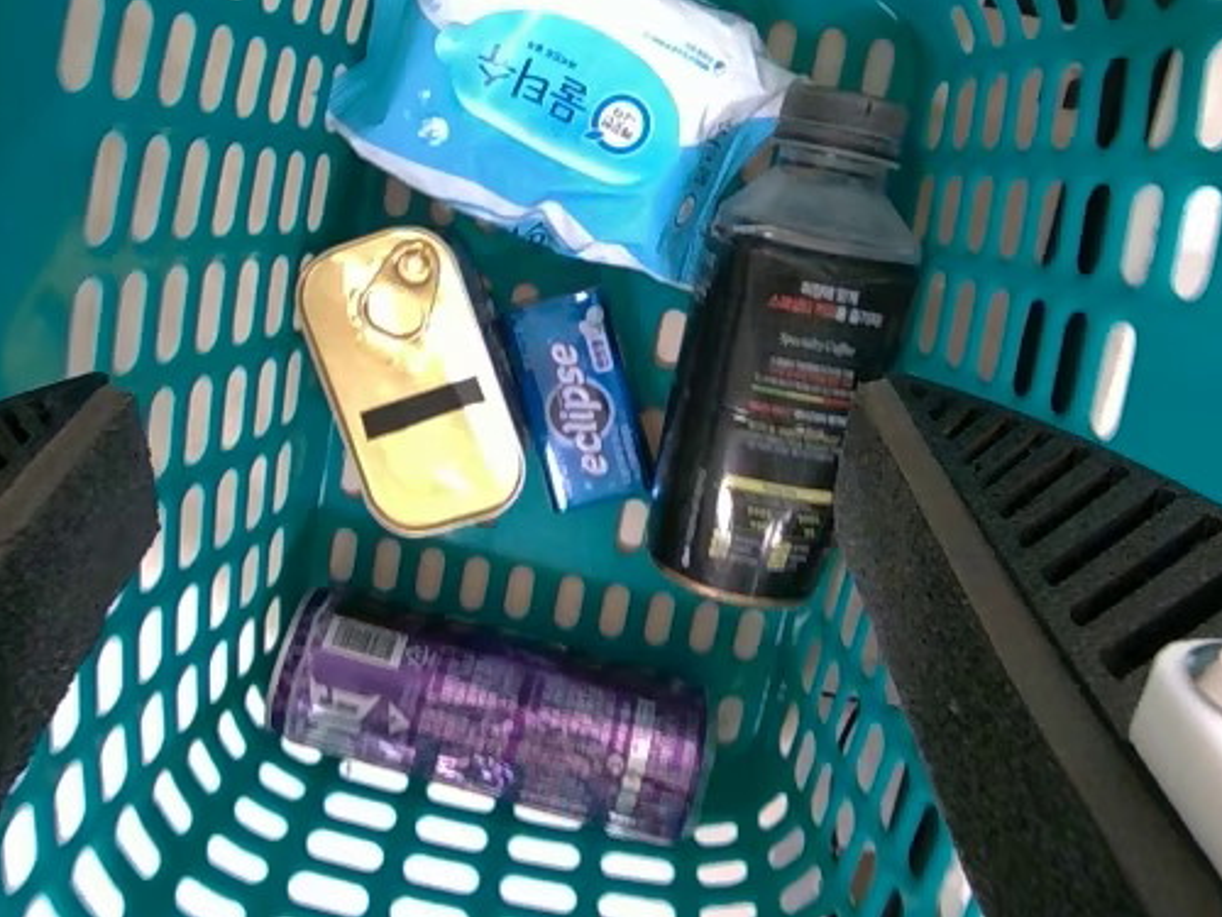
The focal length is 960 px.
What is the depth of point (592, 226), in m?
0.32
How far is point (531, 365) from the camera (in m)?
0.34
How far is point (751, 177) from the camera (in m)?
0.32
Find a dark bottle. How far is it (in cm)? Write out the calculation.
Pixel: (780, 355)
Opposite edges: (726, 603), (856, 96)
Span in pixels = sqrt((856 - 726)**2 + (603 - 96)**2) = 523 px
Actual span ~ 16.3 cm
Distance from the camera = focal length * actual span / span in pixels = 960 * 16.3 / 523 = 29.9 cm
